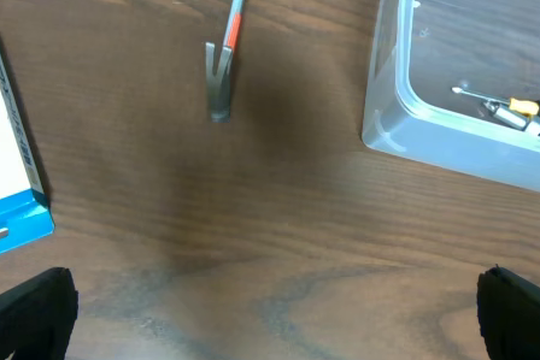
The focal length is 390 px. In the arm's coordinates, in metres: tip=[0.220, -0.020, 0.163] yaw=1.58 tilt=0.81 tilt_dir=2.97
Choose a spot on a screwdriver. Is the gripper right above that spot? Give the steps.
Screwdriver: at (533, 124)
Going straight down, the gripper lands at: (240, 285)
Error right in the picture ~ 0.233 m
Error up in the picture ~ 0.127 m
Picture right, in the arm's axes = (cos(yaw), sin(yaw)) = (cos(1.58), sin(1.58)) = (-0.009, 1.000)
Picture up, in the arm's axes = (-sin(yaw), cos(yaw)) = (-1.000, -0.009)
Move = error right * picture right + error up * picture up = 0.233 * (-0.009, 1.000) + 0.127 * (-1.000, -0.009) = (-0.129, 0.232) m
Target = tip + move = (0.220, -0.020) + (-0.129, 0.232) = (0.091, 0.212) m
Length of the move = sqrt((-0.129)**2 + 0.232**2) = 0.265 m
Lined up (within 0.02 m)? 0.265 >= 0.02, so no
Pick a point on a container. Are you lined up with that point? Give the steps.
Container: at (527, 13)
Going straight down, the gripper lands at: (240, 285)
Error right in the picture ~ 0.262 m
Error up in the picture ~ 0.249 m
Picture right, in the arm's axes = (cos(yaw), sin(yaw)) = (cos(1.58), sin(1.58)) = (-0.009, 1.000)
Picture up, in the arm's axes = (-sin(yaw), cos(yaw)) = (-1.000, -0.009)
Move = error right * picture right + error up * picture up = 0.262 * (-0.009, 1.000) + 0.249 * (-1.000, -0.009) = (-0.251, 0.260) m
Target = tip + move = (0.220, -0.020) + (-0.251, 0.260) = (-0.031, 0.240) m
Length of the move = sqrt((-0.251)**2 + 0.260**2) = 0.361 m
Lined up (within 0.02 m)? 0.361 >= 0.02, so no
